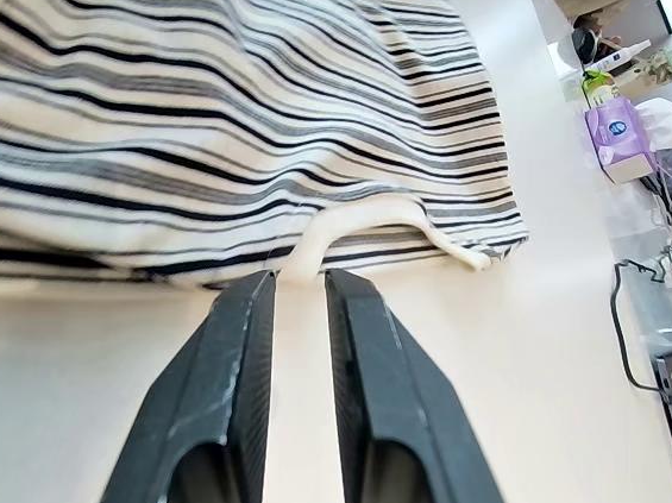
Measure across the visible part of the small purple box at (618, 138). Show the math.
Real size: about 14.9 cm
Endpoints: (606, 100), (633, 180)
Size in pixels = sqrt((633 - 606)^2 + (180 - 100)^2) = 84 px
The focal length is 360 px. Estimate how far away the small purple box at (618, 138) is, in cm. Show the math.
Depth = focal length * real size / size in pixels = 360 * 14.9 / 84 = 63.9 cm
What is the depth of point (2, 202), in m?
0.101
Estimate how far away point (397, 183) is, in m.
0.218
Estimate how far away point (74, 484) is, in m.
0.099
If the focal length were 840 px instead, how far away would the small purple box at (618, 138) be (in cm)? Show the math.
Depth = focal length * real size / size in pixels = 840 * 14.9 / 84 = 149.0 cm
